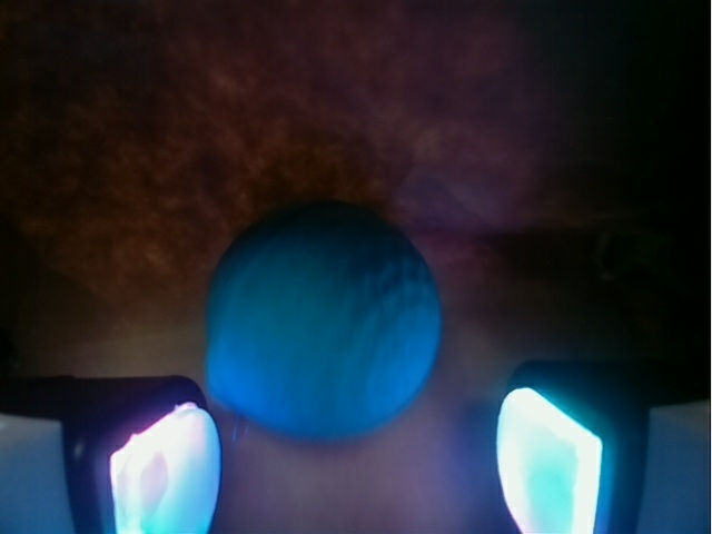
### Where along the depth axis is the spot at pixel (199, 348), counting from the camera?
~8.4 cm

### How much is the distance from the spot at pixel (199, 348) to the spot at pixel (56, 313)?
~3.6 cm

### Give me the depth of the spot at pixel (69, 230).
~7.6 cm

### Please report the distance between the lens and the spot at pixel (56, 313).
~8.4 cm

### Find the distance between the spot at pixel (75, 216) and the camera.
~7.5 cm

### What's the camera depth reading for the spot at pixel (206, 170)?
~7.5 cm

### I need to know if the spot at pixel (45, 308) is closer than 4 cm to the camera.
no

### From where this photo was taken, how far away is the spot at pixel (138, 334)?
~8.6 cm

